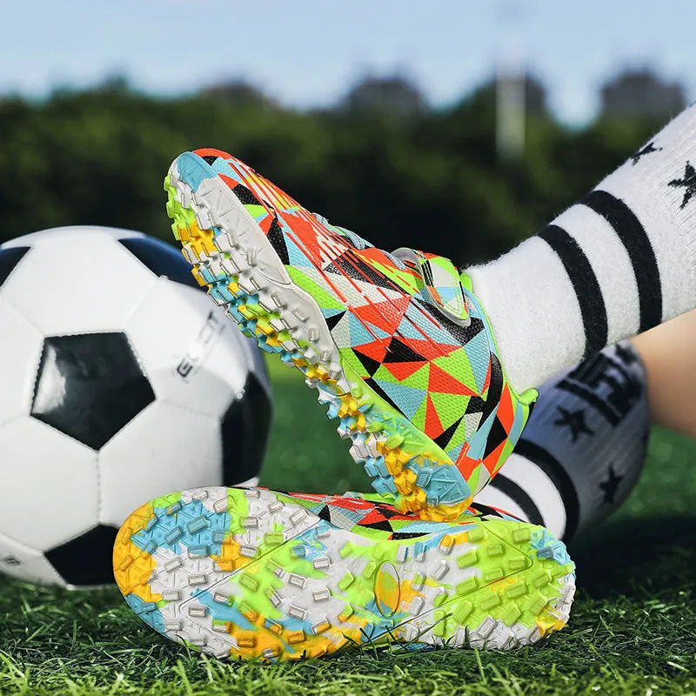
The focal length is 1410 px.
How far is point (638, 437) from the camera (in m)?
0.919
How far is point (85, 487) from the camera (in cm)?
87.2
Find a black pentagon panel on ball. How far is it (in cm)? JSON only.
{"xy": [90, 386], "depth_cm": 86.9}
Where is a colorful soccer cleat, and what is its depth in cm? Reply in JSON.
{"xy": [337, 574], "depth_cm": 73.0}
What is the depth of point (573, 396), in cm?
90.9
